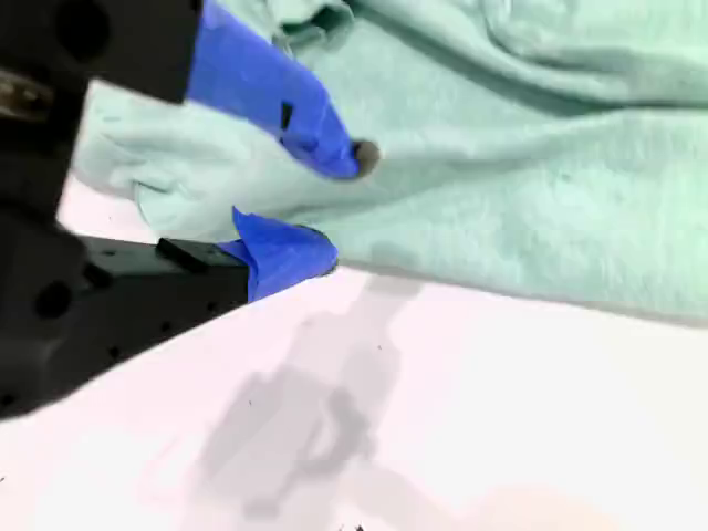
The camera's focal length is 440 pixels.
Seen from the camera, the point at 518,365 lies at a depth of 160 mm.
